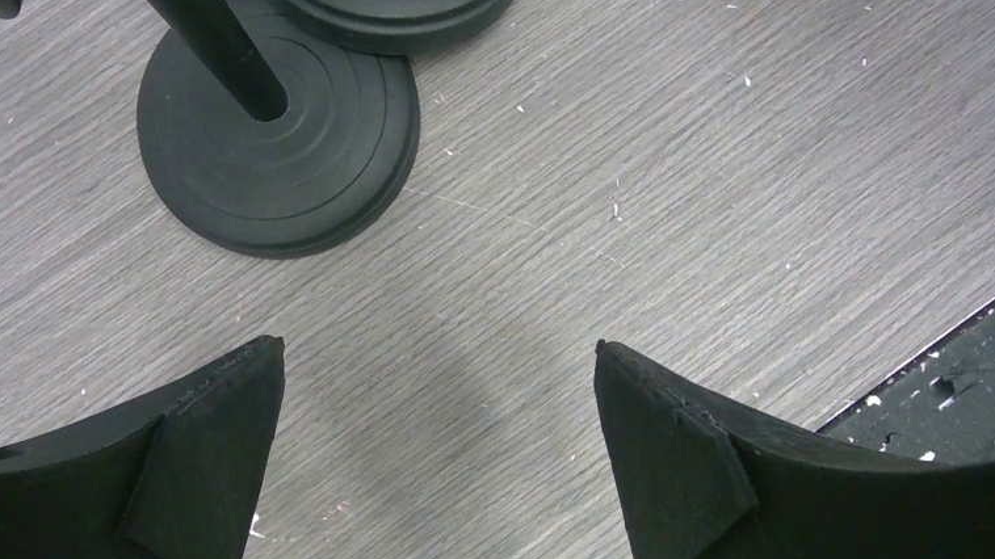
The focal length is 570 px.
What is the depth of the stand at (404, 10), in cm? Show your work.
Real span ≈ 8.5 cm
Endpoints: (281, 10), (504, 10)
Span in pixels = 504 - 281 = 223 px
Depth = focal length × real span / span in pixels = 570 × 8.5 / 223 = 21.7 cm
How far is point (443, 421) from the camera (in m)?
0.222
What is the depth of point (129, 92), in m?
0.234
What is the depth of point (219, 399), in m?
0.107
